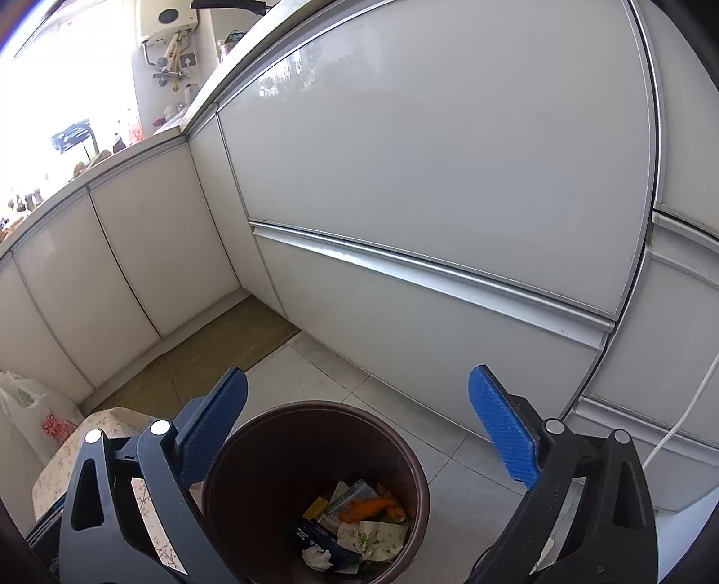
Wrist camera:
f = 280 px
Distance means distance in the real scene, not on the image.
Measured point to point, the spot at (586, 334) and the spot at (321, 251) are 40.2 cm apart.
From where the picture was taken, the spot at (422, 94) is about 19.7 cm away.
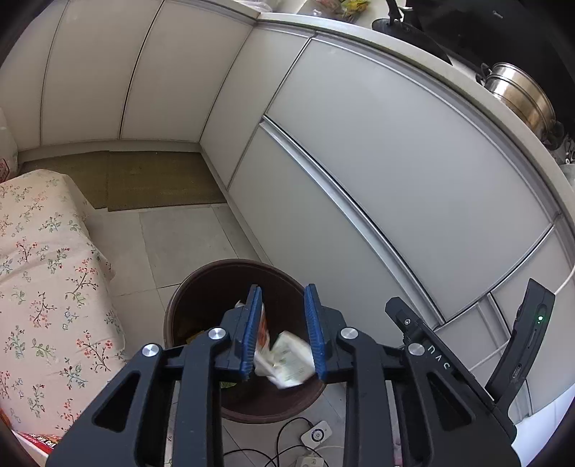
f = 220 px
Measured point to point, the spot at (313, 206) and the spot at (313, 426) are 60.2 cm apart.
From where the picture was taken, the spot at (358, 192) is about 44.0 cm away.
